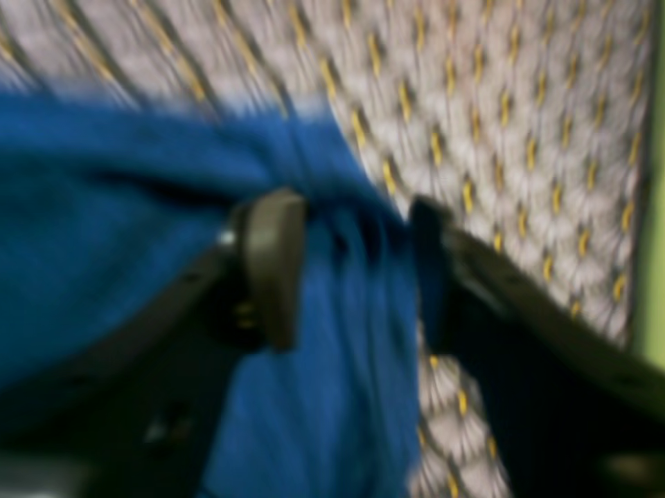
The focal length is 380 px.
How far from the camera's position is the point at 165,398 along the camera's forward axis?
0.067 metres

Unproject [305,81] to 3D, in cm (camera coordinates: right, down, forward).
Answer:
(-1.2, -7.5, 17.2)

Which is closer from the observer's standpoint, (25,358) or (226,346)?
(226,346)

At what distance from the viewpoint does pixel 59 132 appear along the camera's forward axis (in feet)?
0.484

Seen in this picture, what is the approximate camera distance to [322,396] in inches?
6.35

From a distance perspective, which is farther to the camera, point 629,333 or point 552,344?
point 629,333

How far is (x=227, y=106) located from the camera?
0.164 metres

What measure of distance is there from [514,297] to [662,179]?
20.3 centimetres

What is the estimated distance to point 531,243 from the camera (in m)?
0.185

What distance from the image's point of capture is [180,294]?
80 millimetres

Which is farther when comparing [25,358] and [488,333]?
[25,358]

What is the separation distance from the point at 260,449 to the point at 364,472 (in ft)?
0.144

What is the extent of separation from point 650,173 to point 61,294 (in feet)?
0.940

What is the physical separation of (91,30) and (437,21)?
0.156 meters

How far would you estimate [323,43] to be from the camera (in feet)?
0.576

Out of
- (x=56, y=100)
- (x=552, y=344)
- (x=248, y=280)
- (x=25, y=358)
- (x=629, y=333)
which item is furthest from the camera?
(x=629, y=333)

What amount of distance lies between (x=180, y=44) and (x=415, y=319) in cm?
15.7

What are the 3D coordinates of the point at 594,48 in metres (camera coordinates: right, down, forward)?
(0.150, -0.115, 0.207)

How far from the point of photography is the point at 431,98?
18.2cm

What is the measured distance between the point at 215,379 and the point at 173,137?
0.094m

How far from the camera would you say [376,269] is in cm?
16.9

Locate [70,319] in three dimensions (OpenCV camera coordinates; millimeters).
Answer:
(-89, 24, 134)

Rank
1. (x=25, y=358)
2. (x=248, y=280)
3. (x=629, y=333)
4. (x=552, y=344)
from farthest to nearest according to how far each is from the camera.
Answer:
(x=629, y=333), (x=25, y=358), (x=248, y=280), (x=552, y=344)
